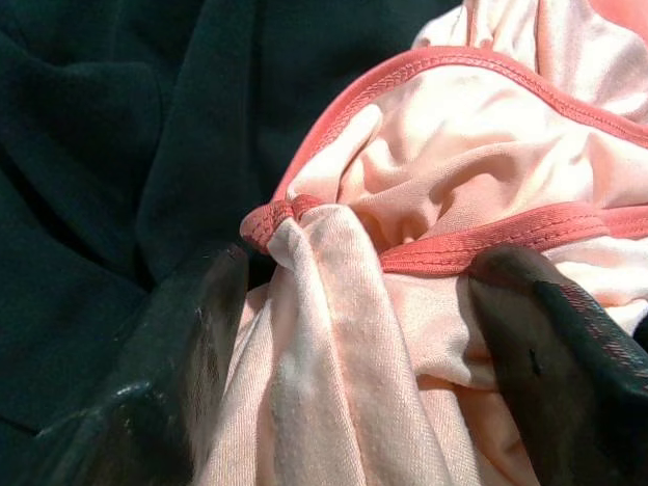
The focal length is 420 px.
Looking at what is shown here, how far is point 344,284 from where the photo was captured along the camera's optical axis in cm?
8.5

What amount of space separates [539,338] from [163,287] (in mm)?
65

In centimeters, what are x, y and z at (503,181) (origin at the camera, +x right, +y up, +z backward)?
(4.6, 1.6, -10.7)

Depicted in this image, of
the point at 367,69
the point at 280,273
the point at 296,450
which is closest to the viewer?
the point at 296,450

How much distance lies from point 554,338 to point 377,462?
3.5 centimetres

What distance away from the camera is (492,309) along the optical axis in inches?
3.52

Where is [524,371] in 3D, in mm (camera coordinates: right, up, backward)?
(37, -24, -77)

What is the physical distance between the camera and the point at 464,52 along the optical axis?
0.398ft

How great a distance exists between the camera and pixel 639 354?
0.06 meters

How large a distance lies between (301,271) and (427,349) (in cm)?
3.1

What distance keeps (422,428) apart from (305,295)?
3.2cm

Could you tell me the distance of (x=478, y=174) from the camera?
10.7 centimetres

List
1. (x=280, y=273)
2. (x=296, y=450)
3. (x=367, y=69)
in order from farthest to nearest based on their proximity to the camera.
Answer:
(x=367, y=69), (x=280, y=273), (x=296, y=450)

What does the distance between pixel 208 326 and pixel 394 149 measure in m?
0.07

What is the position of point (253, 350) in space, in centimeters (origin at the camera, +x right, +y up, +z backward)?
(-1.4, -2.2, -8.8)

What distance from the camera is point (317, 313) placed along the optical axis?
0.08 m

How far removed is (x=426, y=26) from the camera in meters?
0.13

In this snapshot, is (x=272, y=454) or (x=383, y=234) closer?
(x=272, y=454)

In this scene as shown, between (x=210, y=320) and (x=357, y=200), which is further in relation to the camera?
(x=357, y=200)

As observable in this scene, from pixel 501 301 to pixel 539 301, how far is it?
12 mm

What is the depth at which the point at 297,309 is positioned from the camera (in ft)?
0.28

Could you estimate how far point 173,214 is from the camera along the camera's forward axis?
0.12 m

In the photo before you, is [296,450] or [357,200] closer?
[296,450]
